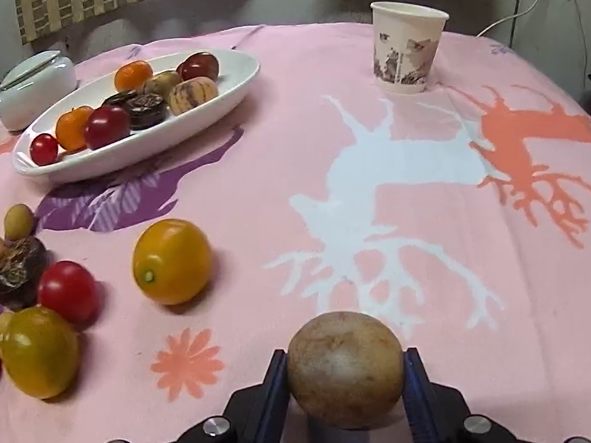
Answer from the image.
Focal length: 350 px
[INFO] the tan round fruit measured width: 3.7 centimeters.
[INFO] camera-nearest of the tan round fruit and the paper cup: The tan round fruit.
